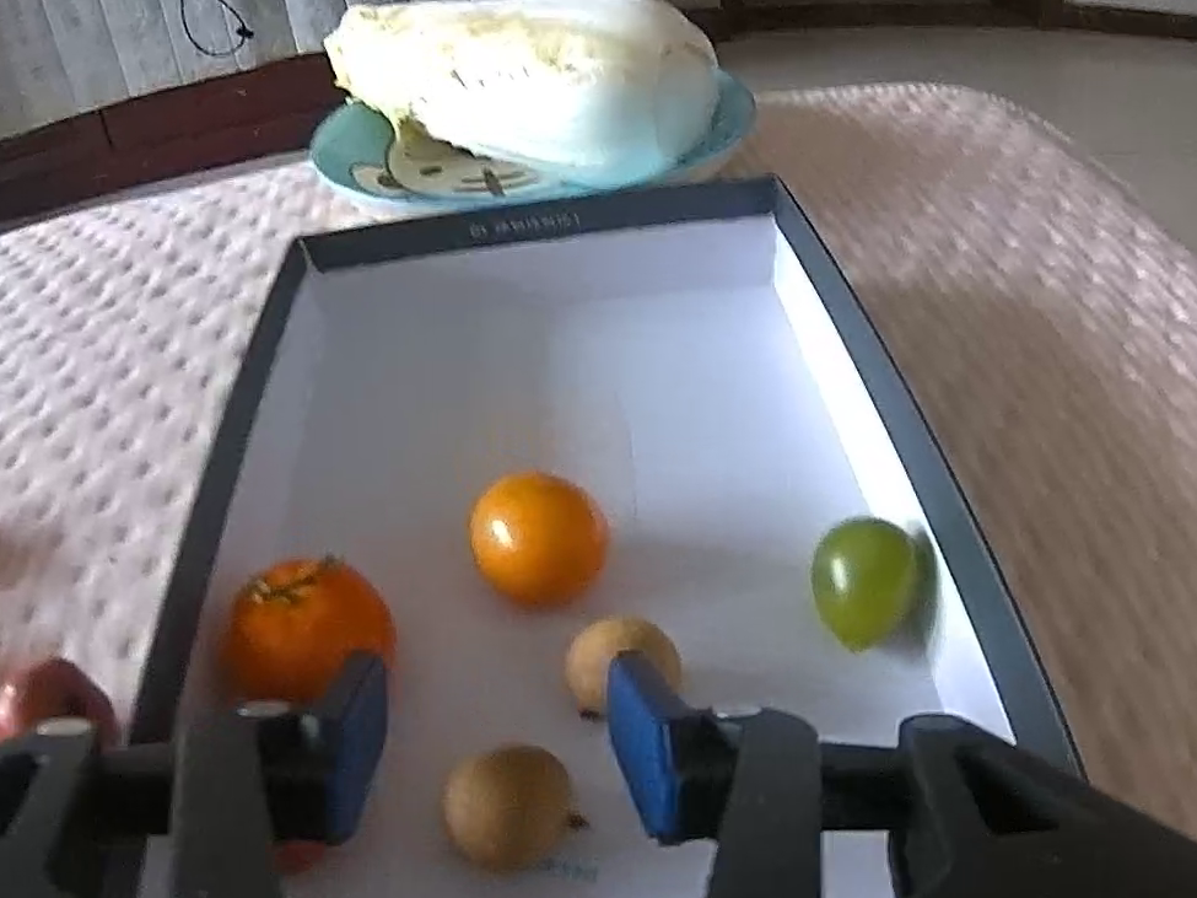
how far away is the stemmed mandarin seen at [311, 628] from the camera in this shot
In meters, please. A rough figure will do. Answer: approx. 0.19m
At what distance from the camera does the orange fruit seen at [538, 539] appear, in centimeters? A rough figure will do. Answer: approx. 21cm
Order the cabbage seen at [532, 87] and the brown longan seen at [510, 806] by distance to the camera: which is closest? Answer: the brown longan
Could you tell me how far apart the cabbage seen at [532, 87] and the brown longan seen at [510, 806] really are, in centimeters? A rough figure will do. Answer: approx. 29cm
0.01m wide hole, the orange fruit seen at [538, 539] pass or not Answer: nope
